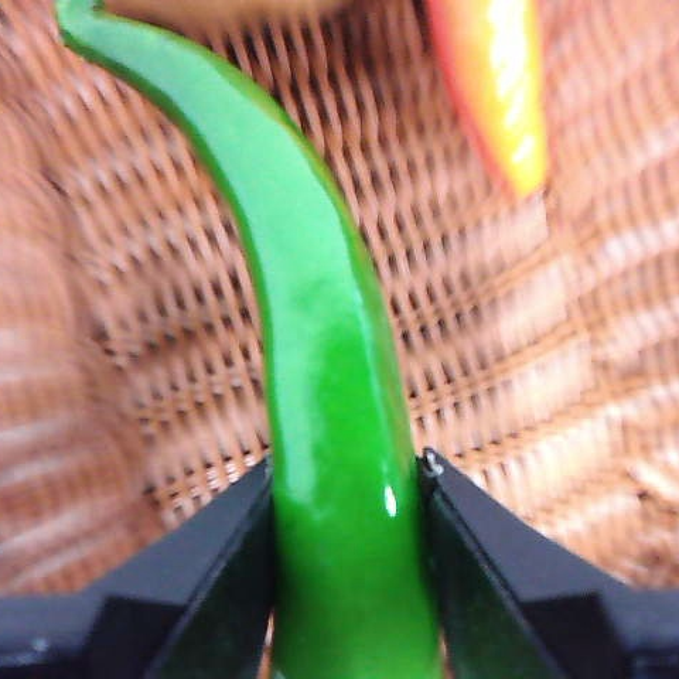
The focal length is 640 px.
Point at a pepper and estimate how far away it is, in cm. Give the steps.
Location: (485, 38)
Edges: (455, 100), (541, 94)
Apparent span = sqrt((541 - 455)**2 + (100 - 94)**2) = 86 px
True span ~ 2.4 cm
Depth = focal length * true span / apparent span = 640 * 2.4 / 86 = 17.9 cm
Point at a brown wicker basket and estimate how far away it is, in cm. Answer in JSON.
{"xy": [594, 331], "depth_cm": 18.5}
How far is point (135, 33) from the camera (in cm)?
12.6
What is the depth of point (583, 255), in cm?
18.4
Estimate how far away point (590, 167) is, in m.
0.17
